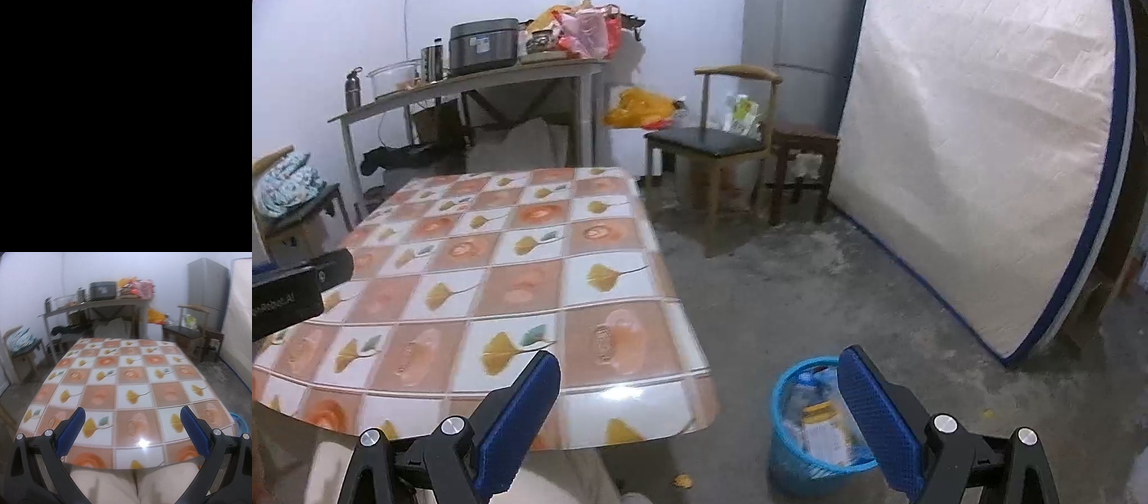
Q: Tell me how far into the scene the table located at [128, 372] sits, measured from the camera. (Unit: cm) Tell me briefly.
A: The table located at [128, 372] appears at a camera distance of 41.0 cm.
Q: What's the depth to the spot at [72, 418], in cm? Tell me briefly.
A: From the viewpoint of this photo, the spot at [72, 418] is 9.1 cm away.
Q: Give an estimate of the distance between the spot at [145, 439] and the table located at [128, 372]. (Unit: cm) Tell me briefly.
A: Between the spot at [145, 439] and the table located at [128, 372], the distance is 24.3 cm.
